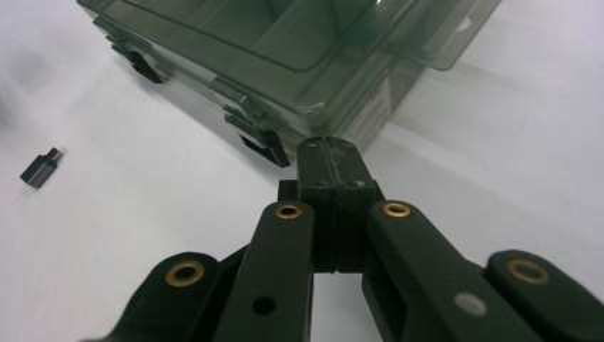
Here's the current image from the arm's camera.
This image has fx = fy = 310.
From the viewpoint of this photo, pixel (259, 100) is 114 mm away.
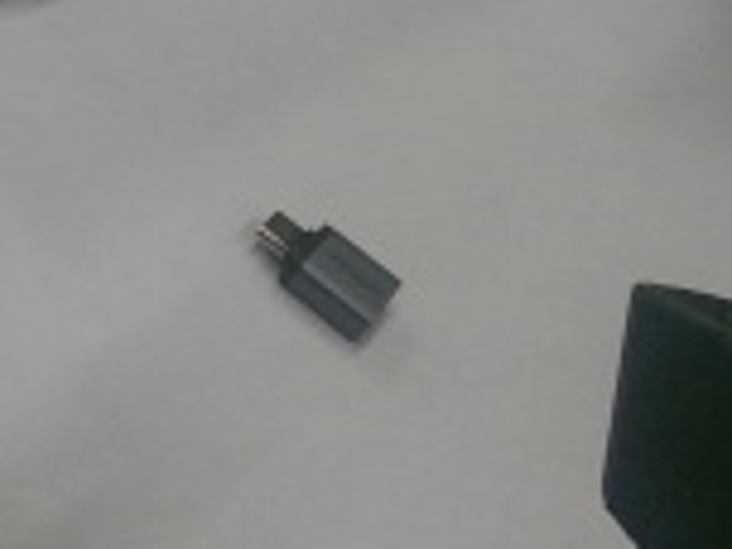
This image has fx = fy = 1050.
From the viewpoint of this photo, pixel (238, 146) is 206 mm away.
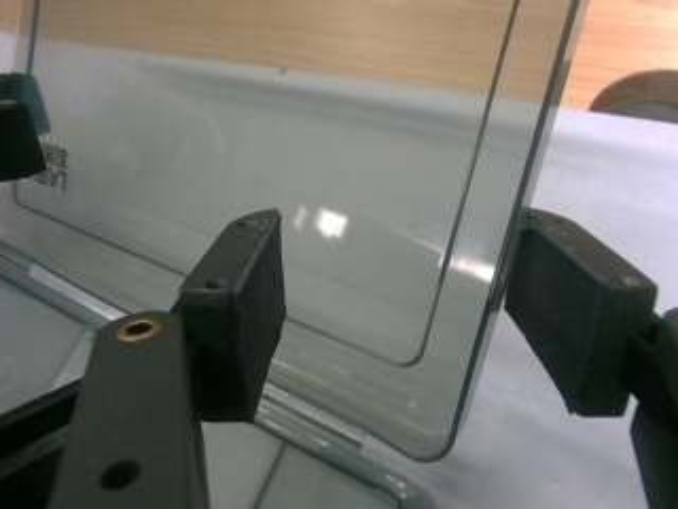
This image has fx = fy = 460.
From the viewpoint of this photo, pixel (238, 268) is 79 mm away.
